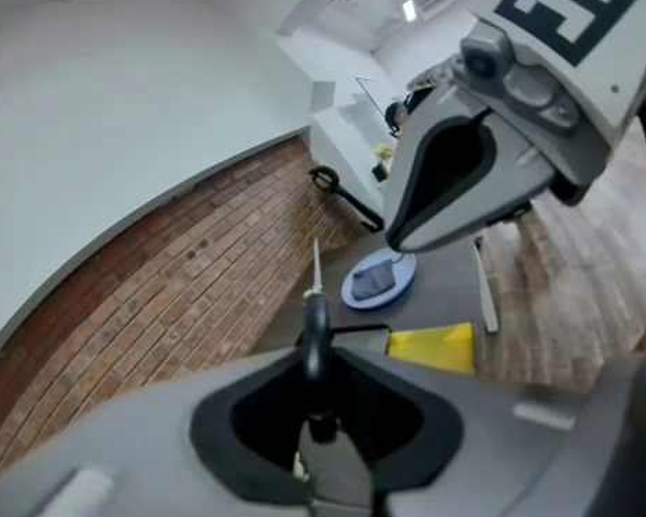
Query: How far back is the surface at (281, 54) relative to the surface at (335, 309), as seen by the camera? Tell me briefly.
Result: The extra depth of the surface at (281, 54) over the surface at (335, 309) is 12.5 inches.
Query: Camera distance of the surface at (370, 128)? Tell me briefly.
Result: Along the camera's viewing axis, the surface at (370, 128) is 84.7 inches out.
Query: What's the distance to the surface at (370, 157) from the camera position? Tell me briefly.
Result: The distance between the lens and the surface at (370, 157) is 63.1 inches.
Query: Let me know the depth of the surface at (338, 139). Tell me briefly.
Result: The surface at (338, 139) lies at roughly 54.1 inches from the camera.
